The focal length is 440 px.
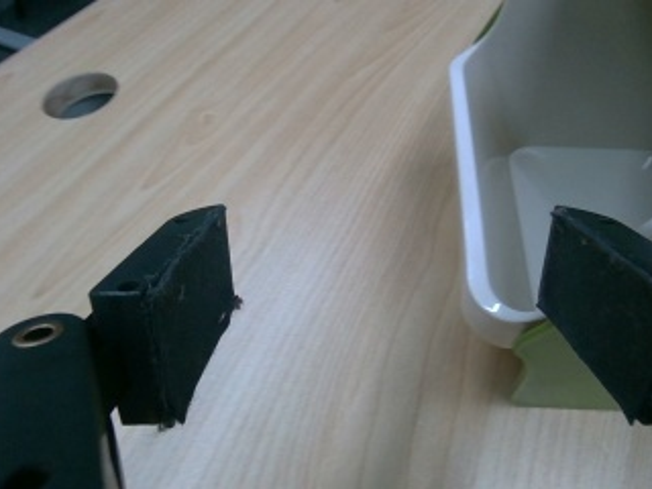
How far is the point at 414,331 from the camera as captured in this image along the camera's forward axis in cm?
19.5

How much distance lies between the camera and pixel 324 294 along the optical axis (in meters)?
0.212

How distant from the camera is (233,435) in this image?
17.8 centimetres

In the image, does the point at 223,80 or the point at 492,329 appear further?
the point at 223,80

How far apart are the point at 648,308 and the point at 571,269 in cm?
2.0

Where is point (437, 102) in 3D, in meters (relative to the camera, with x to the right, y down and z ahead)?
(0.073, -0.093, 0.286)

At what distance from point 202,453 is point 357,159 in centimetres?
17.2

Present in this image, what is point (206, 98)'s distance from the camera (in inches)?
12.28

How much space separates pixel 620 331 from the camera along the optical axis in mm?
76

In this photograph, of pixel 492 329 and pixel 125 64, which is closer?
pixel 492 329

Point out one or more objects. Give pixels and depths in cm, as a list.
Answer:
- glossy white drawer (506, 204): 22.8 cm

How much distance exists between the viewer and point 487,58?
0.213 m

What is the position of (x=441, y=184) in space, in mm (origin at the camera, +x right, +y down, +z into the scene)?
(65, -34, 245)

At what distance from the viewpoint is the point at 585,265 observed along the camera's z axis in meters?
0.084

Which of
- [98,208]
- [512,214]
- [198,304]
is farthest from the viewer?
[98,208]

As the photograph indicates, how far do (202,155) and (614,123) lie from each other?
23.6cm

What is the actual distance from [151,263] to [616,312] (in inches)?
3.30

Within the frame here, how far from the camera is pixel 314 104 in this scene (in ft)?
0.975
